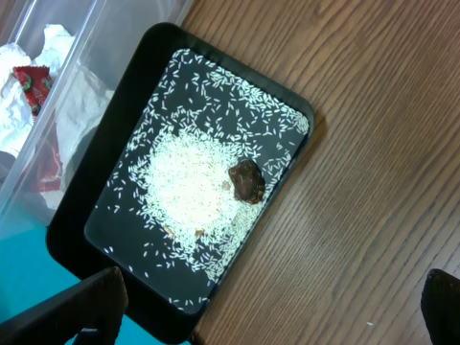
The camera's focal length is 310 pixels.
**quick check: the black tray seen at (x=74, y=220) left or right of the tool tip**
left

**What depth does the camera see the black tray seen at (x=74, y=220) at?**
about 344 millimetres

